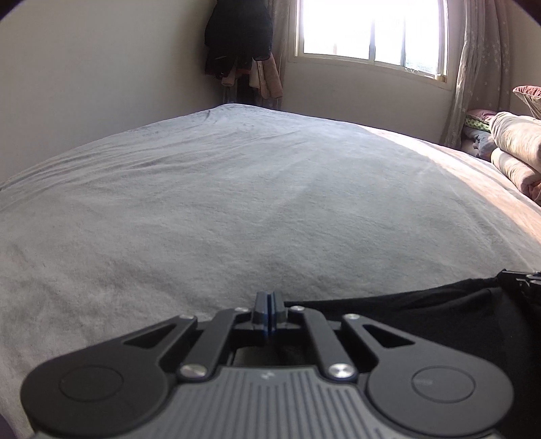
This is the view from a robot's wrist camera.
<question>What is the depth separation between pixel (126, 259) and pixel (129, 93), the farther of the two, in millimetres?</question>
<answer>roughly 1029mm</answer>
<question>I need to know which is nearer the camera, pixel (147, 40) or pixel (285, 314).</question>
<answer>pixel (285, 314)</answer>
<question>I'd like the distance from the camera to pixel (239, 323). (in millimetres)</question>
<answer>roughly 98mm</answer>
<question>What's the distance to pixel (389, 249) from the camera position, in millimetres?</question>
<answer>roughly 224mm</answer>
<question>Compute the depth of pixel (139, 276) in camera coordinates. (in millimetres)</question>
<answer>roughly 177mm</answer>
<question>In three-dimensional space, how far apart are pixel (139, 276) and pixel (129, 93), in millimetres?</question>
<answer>roughly 1598mm</answer>
